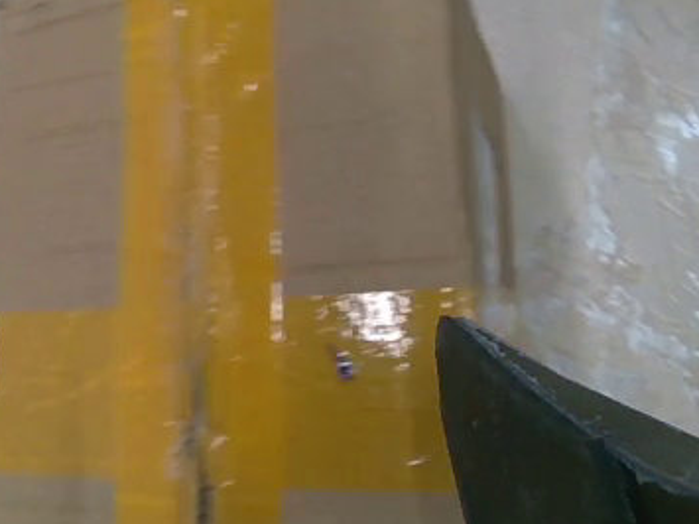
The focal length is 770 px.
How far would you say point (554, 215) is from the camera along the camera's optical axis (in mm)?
363

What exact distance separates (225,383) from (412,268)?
5.8 cm

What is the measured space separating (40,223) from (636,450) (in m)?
0.189

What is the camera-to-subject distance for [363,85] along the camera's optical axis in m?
0.203

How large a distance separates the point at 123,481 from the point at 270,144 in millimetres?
102

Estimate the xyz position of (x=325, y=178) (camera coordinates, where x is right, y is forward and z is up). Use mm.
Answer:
(-7, 203, 22)

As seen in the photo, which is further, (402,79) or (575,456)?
(402,79)

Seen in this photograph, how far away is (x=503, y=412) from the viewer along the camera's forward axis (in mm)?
116

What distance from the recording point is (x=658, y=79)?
1.168 feet

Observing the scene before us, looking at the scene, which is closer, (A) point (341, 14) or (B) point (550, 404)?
(B) point (550, 404)

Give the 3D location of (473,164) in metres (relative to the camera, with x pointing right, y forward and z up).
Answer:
(0.034, 0.220, 0.028)

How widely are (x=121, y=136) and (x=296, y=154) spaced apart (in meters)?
0.057

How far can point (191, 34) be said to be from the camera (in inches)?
8.63

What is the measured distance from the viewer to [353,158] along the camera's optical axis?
20.1 cm

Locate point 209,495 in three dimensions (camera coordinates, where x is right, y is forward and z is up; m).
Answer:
(-0.037, 0.204, -0.061)

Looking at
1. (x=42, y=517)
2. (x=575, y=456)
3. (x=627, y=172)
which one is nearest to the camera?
(x=575, y=456)

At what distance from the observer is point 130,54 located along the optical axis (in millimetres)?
224

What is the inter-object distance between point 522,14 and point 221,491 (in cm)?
27.5

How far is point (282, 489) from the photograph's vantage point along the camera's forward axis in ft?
0.652

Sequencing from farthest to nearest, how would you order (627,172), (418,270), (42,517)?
(627,172), (42,517), (418,270)

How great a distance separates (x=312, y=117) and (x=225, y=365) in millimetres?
70

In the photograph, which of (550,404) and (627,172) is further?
(627,172)

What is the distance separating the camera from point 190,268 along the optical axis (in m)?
0.211
